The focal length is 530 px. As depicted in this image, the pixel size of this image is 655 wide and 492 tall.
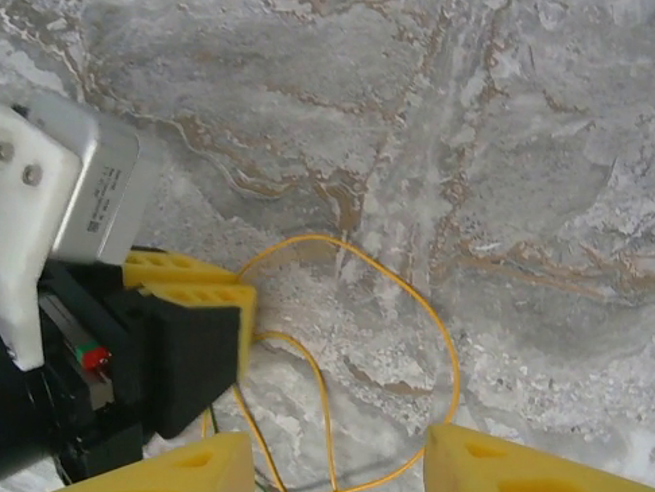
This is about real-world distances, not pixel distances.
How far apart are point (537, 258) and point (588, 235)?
0.021 m

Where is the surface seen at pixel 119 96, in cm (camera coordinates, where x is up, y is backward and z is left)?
(8.7, -30.7, 12.1)

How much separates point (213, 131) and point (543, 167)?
164 mm

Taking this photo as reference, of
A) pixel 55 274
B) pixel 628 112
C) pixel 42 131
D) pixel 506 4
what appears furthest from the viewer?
pixel 506 4

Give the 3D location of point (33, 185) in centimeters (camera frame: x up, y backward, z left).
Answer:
(1.6, -14.2, 8.0)

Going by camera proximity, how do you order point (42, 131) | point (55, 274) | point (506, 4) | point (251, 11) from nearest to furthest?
point (42, 131) < point (55, 274) < point (506, 4) < point (251, 11)

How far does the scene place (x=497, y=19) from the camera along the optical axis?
0.233 m

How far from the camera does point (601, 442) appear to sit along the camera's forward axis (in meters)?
0.188

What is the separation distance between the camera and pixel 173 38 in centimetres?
30.1

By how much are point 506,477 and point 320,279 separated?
0.567 feet

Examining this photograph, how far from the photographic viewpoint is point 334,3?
26.6 centimetres

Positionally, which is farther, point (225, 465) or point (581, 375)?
point (581, 375)

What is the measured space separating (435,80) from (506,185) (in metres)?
0.059

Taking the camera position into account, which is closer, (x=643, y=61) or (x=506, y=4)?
(x=643, y=61)

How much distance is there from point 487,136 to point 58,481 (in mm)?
273

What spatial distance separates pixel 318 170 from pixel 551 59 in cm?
11.2

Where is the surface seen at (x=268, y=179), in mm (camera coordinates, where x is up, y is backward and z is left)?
(32, -260, 29)

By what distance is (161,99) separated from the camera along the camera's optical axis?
0.295 m

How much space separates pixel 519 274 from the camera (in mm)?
209

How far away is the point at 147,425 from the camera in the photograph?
19.6 centimetres

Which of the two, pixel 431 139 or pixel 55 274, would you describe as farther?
pixel 431 139

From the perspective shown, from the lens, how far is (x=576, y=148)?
0.691 feet

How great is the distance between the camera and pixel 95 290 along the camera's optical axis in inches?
7.49
